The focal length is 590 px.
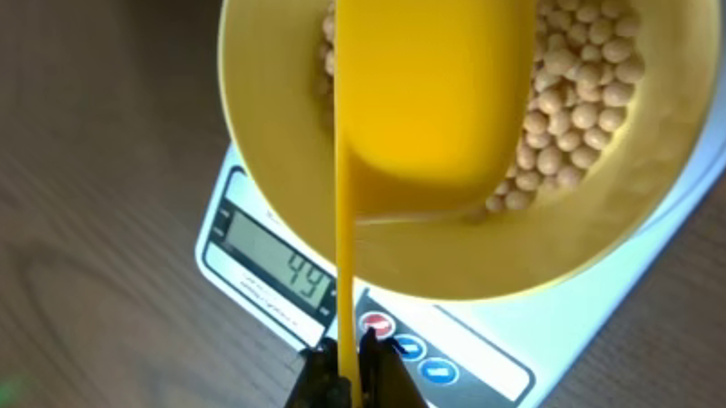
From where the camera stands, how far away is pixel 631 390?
0.704 ft

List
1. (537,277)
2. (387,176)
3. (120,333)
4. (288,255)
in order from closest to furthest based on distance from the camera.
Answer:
1. (387,176)
2. (537,277)
3. (288,255)
4. (120,333)

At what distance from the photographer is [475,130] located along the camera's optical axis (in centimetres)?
9.0

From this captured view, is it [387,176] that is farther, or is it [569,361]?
[569,361]

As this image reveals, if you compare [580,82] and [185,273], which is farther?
[185,273]

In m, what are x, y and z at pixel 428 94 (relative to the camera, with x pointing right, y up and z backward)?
(0.010, 0.016, -0.088)

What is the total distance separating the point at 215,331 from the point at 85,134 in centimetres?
12.5

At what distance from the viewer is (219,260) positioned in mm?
260

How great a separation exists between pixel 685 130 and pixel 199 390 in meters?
0.260

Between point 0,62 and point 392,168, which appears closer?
point 392,168

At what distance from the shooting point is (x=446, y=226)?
17.7 cm

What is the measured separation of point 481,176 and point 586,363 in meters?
0.155

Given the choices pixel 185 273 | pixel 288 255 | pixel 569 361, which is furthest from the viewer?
pixel 185 273

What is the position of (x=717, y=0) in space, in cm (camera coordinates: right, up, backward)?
(6.6, 3.8, -11.0)

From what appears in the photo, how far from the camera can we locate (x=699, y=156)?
6.26 inches

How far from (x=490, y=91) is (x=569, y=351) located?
0.446 ft

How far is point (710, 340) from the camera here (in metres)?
0.201

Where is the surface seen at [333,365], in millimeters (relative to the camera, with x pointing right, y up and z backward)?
(-4, -24, -87)

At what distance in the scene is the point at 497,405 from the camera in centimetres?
21.5

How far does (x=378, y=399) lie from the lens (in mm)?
75

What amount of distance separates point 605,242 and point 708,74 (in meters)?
0.039

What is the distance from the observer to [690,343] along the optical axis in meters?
0.204

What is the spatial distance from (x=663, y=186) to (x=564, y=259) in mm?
27
